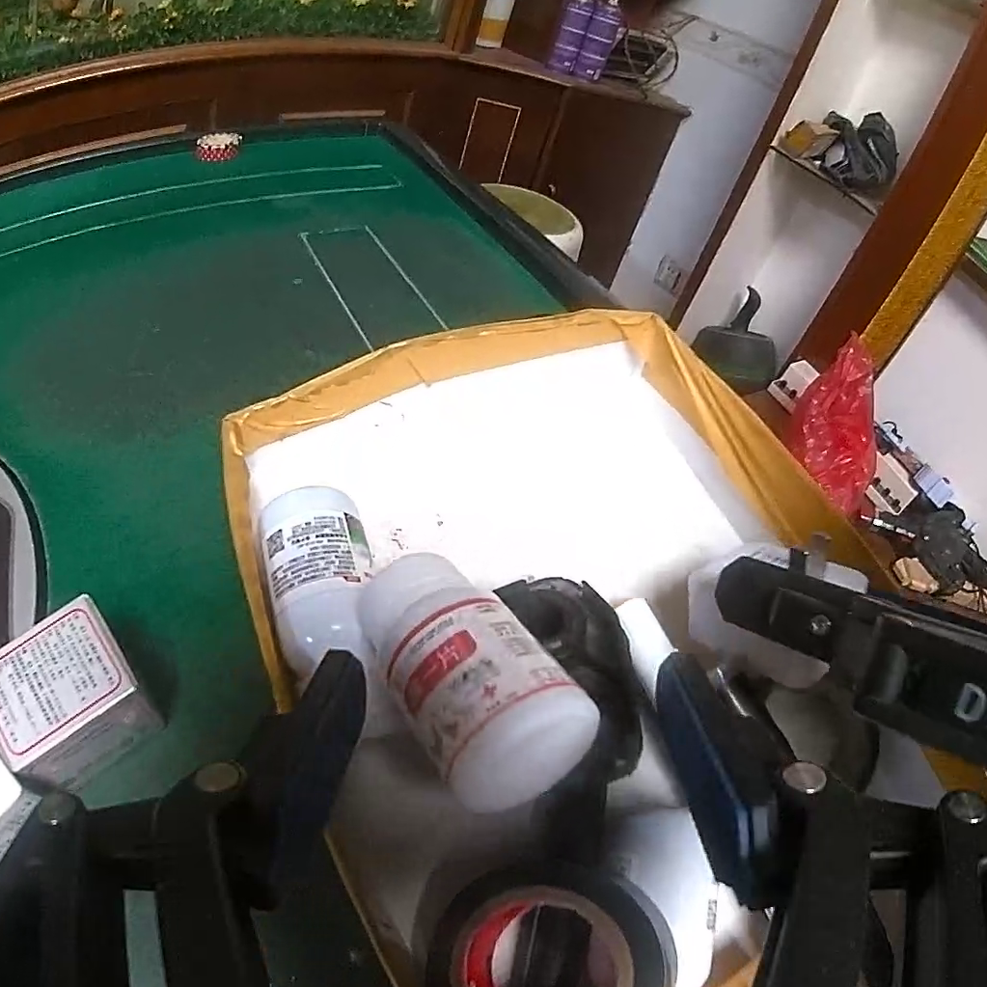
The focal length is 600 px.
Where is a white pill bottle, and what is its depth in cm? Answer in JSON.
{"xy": [503, 723], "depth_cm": 10.5}
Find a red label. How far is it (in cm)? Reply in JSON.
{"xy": [459, 648], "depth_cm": 11.8}
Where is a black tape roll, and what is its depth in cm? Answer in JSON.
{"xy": [593, 901], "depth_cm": 11.4}
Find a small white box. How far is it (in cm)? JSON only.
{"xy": [58, 700], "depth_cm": 11.5}
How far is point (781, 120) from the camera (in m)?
0.857
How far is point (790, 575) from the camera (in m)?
0.138
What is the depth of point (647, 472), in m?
0.233
